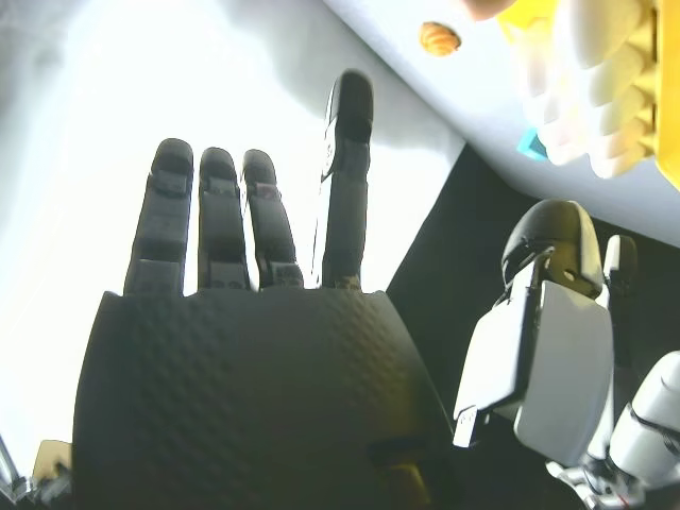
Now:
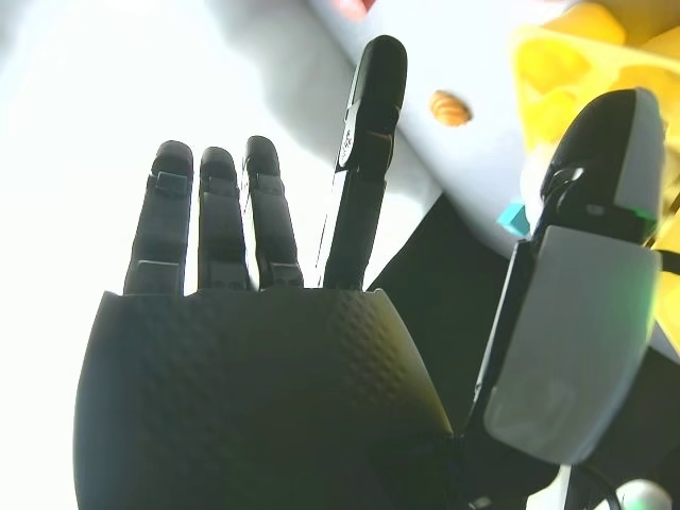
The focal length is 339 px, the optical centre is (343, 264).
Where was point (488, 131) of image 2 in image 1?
[480, 51]
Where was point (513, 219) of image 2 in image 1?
[531, 144]
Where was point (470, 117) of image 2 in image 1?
[459, 41]
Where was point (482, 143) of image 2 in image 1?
[480, 68]
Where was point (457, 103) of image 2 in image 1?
[443, 29]
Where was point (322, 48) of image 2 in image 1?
[317, 17]
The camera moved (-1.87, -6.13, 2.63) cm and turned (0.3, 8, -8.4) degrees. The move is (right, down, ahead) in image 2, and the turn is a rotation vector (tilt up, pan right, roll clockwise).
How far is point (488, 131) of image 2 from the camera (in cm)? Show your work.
Match in image 1: (480, 51)
Lens distortion: too large to triangulate
Estimated depth ~ 30.2 cm
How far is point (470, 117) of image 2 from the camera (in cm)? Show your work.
Match in image 1: (459, 41)
Lens distortion: too large to triangulate
Estimated depth ~ 30.1 cm
